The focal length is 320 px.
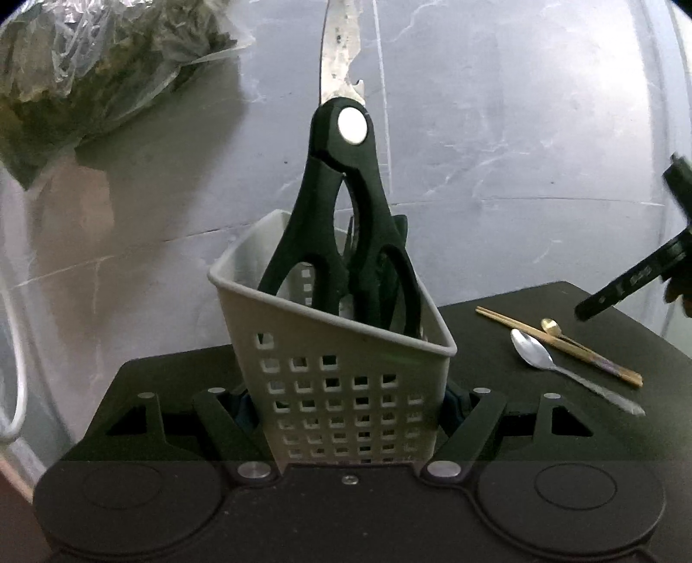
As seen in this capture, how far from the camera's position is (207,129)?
11.11 inches

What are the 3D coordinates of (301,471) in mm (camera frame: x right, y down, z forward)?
(-9, 35, 57)

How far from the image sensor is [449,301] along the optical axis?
0.43m

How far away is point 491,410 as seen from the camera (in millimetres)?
83

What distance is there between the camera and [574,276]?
0.48 meters

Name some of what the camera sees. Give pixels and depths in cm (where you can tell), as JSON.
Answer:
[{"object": "white cable", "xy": [21, 374]}, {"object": "white perforated utensil basket", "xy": [346, 389], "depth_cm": 10.4}]

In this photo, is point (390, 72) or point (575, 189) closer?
point (390, 72)

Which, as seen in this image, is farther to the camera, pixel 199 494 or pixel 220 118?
pixel 220 118

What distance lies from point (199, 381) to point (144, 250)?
16.1 centimetres

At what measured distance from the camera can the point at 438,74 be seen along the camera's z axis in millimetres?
306

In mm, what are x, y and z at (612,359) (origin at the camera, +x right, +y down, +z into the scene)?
(302, 73, 271)

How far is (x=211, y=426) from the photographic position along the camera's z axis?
0.251ft

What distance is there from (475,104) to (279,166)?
0.829ft

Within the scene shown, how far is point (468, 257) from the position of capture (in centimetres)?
41.1

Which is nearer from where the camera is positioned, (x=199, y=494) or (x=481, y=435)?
(x=199, y=494)

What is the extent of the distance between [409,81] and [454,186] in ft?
0.46

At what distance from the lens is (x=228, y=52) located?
0.21 m

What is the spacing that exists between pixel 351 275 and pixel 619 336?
0.40 metres
